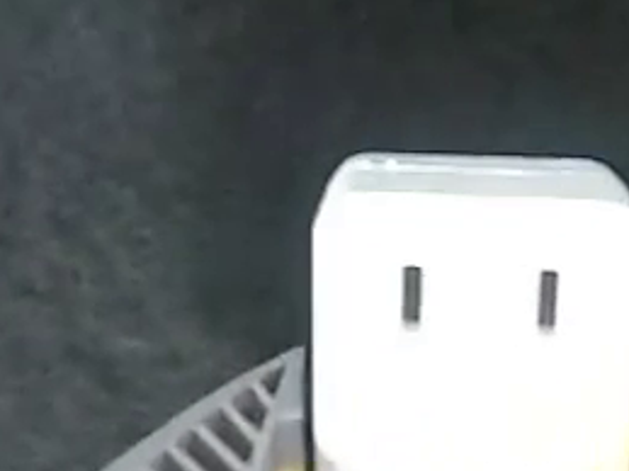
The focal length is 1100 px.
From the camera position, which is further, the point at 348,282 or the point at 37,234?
the point at 37,234

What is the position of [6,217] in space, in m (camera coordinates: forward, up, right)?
(0.138, 0.002, -0.038)

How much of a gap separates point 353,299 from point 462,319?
11mm

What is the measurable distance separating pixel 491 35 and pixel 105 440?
0.072 m

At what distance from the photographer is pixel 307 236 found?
0.441 ft

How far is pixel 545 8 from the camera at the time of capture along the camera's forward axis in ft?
0.401

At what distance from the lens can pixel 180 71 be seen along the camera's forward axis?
13.0cm

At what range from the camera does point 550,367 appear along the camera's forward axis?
110 mm

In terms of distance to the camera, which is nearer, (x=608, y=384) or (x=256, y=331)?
(x=608, y=384)

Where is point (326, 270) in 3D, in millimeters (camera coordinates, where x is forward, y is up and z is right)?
(109, -3, 1)

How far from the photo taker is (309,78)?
5.04 inches

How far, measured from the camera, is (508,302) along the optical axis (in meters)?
0.108

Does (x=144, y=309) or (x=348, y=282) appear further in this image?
(x=144, y=309)

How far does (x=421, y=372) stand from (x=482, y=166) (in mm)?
22

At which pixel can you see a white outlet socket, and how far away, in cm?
(479, 304), 10.9 cm

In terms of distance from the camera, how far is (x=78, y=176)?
135mm

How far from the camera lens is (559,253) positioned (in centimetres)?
10.6

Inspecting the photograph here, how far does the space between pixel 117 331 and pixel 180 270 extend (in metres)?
0.012
